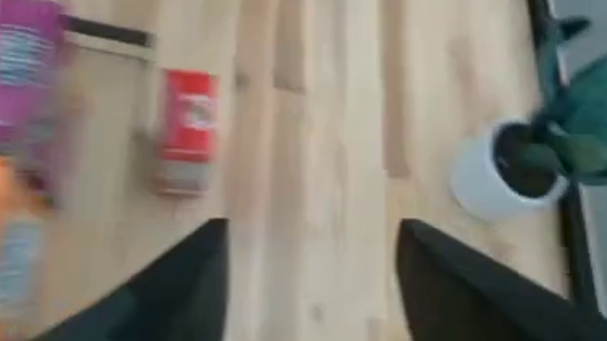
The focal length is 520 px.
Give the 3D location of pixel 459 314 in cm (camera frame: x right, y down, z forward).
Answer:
(2.3, 2.1, 8.1)

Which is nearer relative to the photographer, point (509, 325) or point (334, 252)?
point (509, 325)

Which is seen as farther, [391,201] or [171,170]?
[391,201]

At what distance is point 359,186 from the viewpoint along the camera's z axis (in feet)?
1.867

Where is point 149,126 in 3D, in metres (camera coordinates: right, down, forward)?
(-0.155, -0.044, 0.515)

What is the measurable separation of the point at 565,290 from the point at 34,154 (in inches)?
22.59

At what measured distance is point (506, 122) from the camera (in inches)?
22.09

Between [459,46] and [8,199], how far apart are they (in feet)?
1.954

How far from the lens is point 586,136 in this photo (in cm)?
48.7

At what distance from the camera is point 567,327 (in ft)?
0.218

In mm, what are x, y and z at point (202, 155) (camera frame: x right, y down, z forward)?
(-77, -11, 392)

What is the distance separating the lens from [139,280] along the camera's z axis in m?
0.076

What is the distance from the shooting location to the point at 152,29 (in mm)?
551

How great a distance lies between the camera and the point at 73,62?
511mm

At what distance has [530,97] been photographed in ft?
2.274

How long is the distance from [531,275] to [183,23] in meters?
0.475

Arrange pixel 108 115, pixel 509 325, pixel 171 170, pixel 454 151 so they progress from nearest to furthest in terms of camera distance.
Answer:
pixel 509 325
pixel 171 170
pixel 108 115
pixel 454 151

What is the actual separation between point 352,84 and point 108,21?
0.917 feet

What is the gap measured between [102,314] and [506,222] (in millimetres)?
606

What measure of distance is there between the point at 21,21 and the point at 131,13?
340mm

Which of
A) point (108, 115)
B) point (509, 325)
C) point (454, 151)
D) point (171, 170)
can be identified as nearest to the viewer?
point (509, 325)

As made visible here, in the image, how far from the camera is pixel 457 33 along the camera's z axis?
2.273ft

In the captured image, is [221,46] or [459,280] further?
[221,46]
